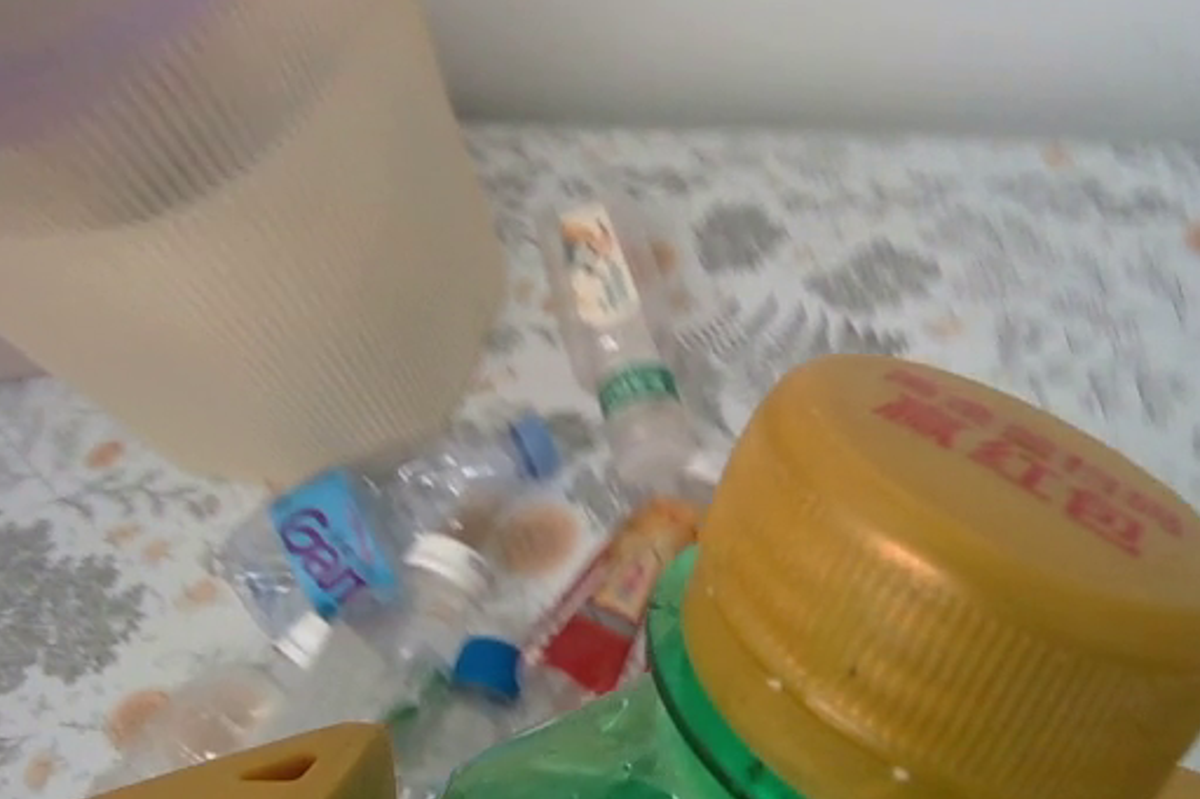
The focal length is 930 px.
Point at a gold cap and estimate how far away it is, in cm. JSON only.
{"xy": [962, 622], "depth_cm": 5.0}
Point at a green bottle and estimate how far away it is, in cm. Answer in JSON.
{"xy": [908, 711], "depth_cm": 5.2}
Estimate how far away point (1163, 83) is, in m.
0.575
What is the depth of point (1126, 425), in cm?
43.9
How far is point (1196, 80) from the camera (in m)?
0.568
